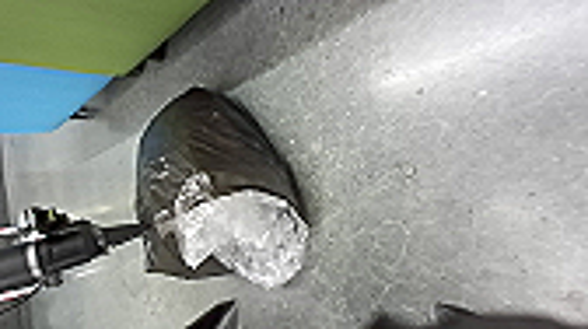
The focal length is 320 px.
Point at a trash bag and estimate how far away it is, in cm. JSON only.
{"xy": [218, 201], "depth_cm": 44.7}
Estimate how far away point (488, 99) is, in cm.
38.7
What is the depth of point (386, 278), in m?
0.480
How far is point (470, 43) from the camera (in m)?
0.395
